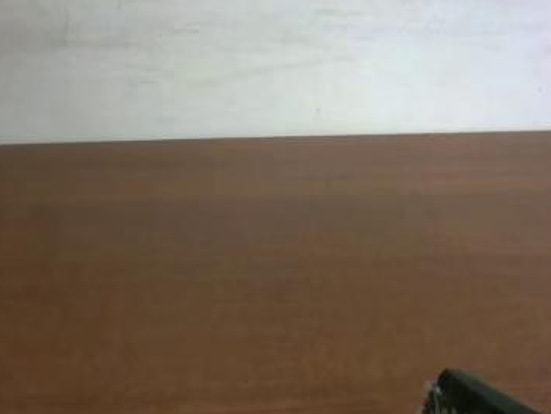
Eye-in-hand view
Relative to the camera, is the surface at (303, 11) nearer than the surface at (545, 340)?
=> no
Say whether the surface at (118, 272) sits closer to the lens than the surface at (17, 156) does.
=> yes
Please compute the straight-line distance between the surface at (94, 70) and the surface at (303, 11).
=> 0.249 metres
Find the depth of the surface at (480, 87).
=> 0.647 metres
